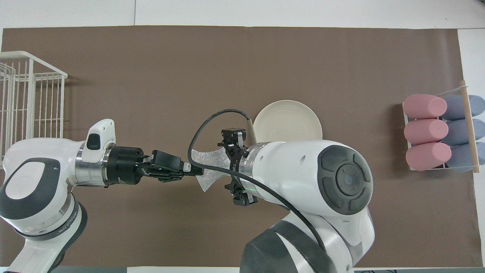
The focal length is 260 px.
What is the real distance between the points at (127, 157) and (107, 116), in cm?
45.2
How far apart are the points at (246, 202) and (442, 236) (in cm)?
73.5
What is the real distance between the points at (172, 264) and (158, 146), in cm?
37.3
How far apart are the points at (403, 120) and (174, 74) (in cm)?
78.4
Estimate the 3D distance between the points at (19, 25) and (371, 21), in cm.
123.6
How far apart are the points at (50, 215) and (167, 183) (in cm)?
41.8
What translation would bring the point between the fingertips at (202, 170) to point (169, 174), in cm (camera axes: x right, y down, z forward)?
-6.1, 0.4, -2.5
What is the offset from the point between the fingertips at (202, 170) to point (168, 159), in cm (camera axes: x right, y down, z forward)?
-5.8, -2.7, -4.7
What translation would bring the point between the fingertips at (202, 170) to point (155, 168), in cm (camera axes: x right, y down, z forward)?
-8.4, -0.8, -3.6
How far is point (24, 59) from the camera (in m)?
0.732
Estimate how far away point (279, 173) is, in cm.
30.0
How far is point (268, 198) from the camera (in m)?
0.361
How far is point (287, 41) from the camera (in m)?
0.891
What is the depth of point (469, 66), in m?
0.882
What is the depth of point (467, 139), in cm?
71.6
